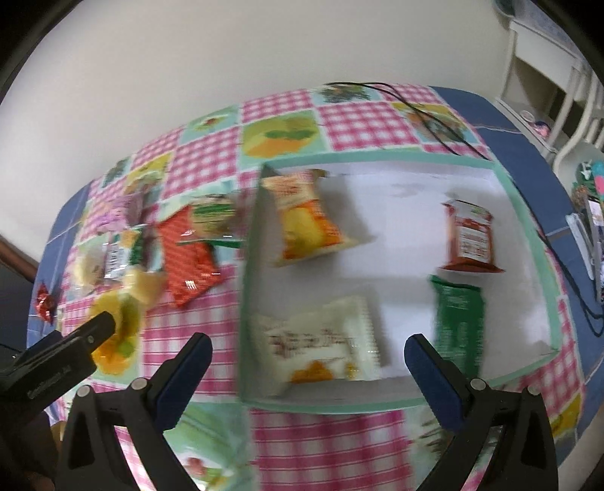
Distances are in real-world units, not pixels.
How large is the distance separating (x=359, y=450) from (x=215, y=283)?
193 mm

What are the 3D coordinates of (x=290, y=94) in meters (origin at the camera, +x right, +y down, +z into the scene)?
(-0.027, -0.308, 0.336)

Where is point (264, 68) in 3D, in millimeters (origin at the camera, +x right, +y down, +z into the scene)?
(-77, -360, 305)

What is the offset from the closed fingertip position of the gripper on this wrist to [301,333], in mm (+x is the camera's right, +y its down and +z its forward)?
(-4, 11, 30)

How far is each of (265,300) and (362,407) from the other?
11.6 centimetres

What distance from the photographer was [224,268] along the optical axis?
0.217 metres

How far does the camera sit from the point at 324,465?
0.130 meters

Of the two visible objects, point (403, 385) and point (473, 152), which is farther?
point (473, 152)

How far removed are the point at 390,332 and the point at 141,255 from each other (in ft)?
0.936

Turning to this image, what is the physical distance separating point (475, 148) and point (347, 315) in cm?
31.3

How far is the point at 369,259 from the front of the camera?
0.198 meters

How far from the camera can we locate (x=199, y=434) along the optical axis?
15.1 centimetres

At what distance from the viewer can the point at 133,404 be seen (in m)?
0.049

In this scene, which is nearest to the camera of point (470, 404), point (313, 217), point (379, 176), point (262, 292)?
point (470, 404)

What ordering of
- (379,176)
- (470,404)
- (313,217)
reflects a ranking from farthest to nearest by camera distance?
(379,176) → (313,217) → (470,404)

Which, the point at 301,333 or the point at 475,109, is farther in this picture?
the point at 475,109

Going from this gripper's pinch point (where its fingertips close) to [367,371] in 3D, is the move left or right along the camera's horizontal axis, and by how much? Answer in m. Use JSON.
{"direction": "right", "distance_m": 0.043}

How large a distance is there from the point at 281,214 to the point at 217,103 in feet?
1.140

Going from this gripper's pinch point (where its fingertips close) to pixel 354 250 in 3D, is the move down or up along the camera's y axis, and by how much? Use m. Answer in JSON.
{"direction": "up", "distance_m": 0.050}

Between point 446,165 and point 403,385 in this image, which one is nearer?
point 403,385

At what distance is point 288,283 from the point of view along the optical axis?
20.0 cm

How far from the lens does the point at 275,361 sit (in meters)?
0.153

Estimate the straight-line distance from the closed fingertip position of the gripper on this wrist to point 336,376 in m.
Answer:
0.048

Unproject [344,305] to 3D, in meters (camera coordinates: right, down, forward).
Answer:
(0.029, 0.030, 0.171)

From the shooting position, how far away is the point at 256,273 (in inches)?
7.81

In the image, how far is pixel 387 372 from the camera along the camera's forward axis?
0.159 metres

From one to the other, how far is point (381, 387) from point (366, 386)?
0.47 inches
